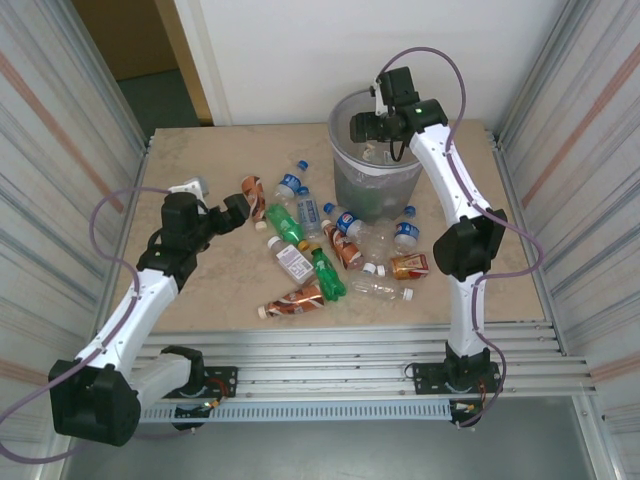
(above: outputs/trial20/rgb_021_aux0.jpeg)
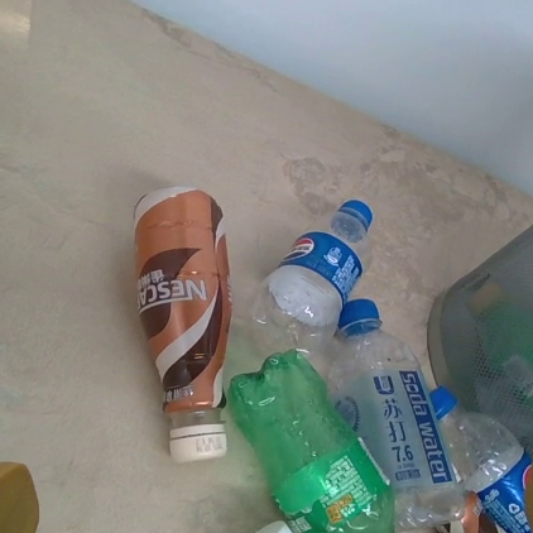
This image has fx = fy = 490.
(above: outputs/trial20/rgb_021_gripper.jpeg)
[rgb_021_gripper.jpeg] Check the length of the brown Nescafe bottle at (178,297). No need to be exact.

16 centimeters

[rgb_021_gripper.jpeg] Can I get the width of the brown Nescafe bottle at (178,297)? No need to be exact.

5 centimeters

